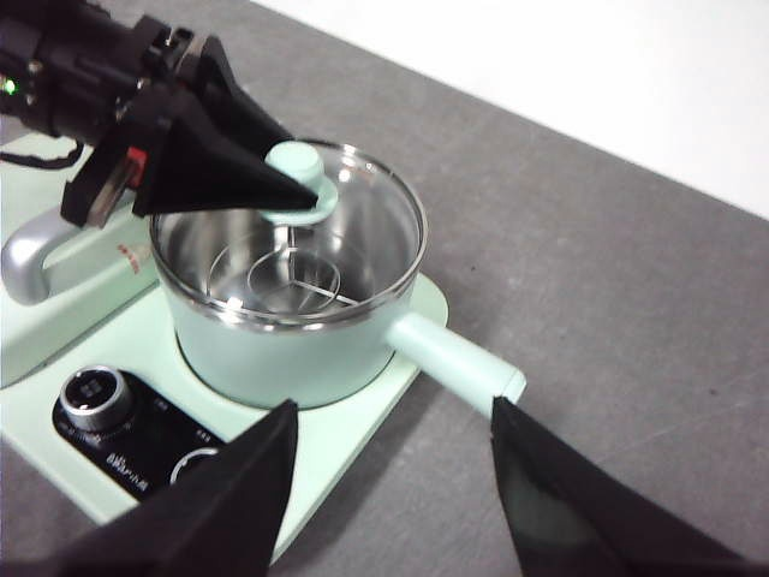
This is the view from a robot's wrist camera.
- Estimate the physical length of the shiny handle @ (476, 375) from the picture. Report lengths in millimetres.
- Approx. 78mm
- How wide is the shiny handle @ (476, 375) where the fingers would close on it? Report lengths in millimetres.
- Approx. 28mm
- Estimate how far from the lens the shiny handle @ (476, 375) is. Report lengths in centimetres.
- Approx. 29.2cm
